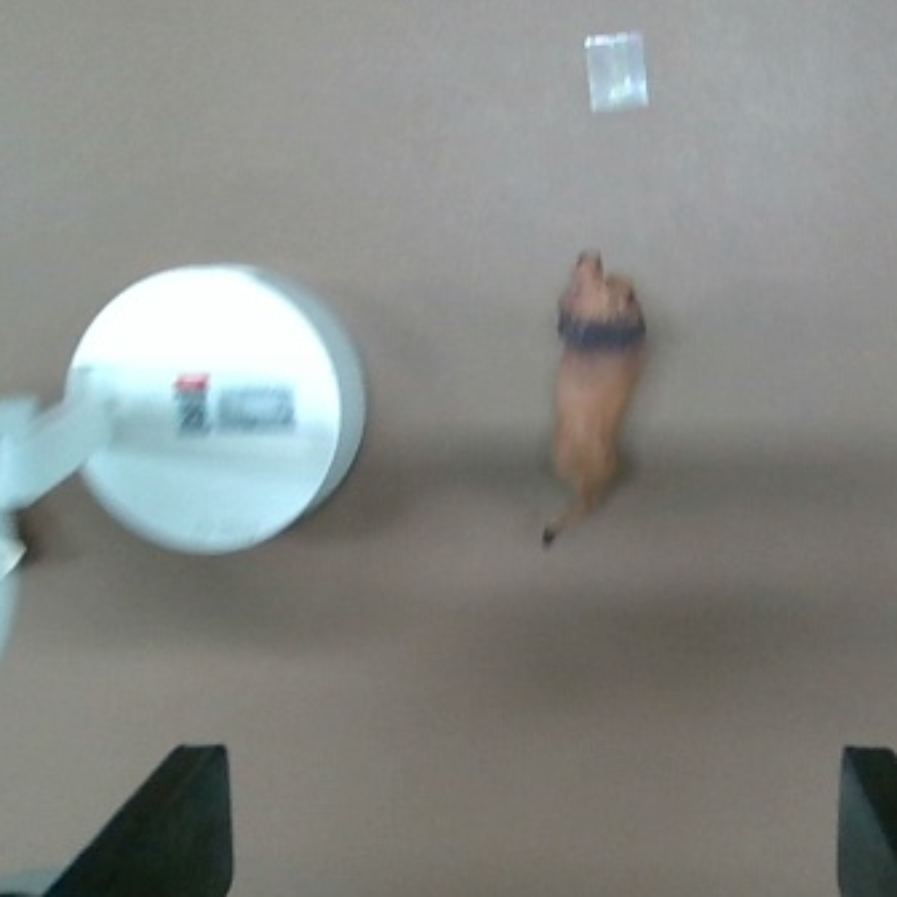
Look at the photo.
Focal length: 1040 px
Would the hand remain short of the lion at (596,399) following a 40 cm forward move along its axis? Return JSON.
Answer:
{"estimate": false}
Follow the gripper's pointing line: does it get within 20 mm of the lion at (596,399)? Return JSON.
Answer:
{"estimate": false}
